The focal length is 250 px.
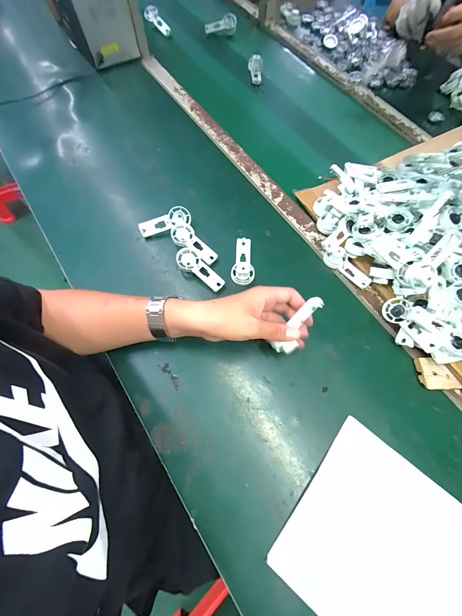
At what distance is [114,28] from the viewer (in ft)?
1.856

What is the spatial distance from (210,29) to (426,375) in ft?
3.393

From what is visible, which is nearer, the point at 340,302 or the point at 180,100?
the point at 340,302

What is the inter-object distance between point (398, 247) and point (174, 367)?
407 millimetres

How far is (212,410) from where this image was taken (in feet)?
1.171

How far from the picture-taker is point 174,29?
679 millimetres

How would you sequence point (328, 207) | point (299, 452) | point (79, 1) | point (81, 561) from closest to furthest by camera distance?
1. point (81, 561)
2. point (299, 452)
3. point (328, 207)
4. point (79, 1)

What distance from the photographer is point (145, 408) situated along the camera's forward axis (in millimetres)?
353

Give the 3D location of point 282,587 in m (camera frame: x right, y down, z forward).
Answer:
(0.061, 0.331, 0.284)

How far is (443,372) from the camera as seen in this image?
36.9cm

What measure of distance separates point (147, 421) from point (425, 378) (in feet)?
1.373

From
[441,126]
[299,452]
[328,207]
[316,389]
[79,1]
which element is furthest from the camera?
[441,126]

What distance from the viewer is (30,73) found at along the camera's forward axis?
2.592 feet

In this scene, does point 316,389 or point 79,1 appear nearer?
point 316,389

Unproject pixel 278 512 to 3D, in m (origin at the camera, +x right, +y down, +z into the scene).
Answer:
(0.061, 0.264, 0.311)

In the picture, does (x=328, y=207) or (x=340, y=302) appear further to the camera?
(x=328, y=207)

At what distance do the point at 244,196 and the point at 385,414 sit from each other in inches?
17.93

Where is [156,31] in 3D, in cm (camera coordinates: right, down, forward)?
(-21.1, -78.9, 72.2)

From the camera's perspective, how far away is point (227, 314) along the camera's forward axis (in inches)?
11.44

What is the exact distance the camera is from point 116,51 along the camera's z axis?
2.018ft

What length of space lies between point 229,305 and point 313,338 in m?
0.173

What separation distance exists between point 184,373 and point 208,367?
0.037 metres

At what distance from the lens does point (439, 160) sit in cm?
52.5
